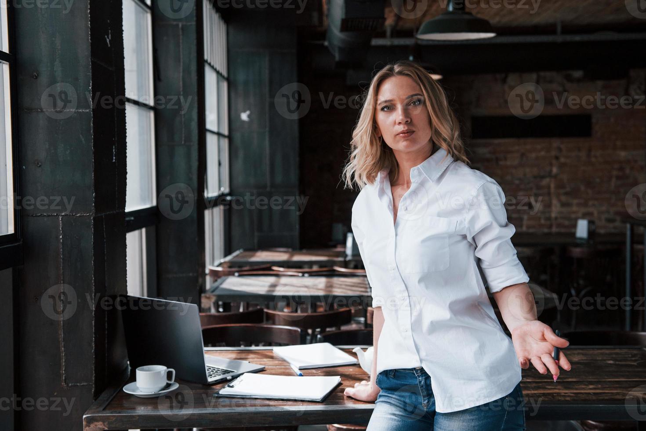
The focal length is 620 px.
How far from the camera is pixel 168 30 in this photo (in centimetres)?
431

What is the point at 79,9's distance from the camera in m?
1.99

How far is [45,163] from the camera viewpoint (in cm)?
201

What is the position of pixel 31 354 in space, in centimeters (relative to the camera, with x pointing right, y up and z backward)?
(-96, -46, -204)

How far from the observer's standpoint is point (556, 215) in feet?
29.3

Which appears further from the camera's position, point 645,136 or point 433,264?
point 645,136

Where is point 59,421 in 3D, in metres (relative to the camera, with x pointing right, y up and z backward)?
(-0.88, -0.69, -2.07)

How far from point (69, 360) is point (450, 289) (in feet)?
4.26

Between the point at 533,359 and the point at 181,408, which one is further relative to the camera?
the point at 181,408

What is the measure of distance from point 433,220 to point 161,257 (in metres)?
3.20

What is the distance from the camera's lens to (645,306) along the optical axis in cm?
636

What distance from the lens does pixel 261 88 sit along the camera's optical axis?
24.2ft

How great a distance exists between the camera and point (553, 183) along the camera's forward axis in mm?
8930

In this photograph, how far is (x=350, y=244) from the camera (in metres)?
5.43

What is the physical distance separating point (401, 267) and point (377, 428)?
41cm

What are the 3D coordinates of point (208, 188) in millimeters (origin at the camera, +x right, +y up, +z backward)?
(-1132, 271, -6086)

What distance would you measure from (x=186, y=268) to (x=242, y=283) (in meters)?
0.42

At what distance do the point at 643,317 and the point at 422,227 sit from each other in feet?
19.4

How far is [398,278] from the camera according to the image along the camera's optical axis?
1562 millimetres

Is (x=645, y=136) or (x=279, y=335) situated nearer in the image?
(x=279, y=335)

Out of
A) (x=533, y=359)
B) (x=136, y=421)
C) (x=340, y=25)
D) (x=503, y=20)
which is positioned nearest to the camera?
(x=533, y=359)

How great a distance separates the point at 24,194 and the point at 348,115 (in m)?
7.28

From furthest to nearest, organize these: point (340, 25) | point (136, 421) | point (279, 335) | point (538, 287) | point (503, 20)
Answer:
point (503, 20) > point (340, 25) > point (538, 287) > point (279, 335) > point (136, 421)
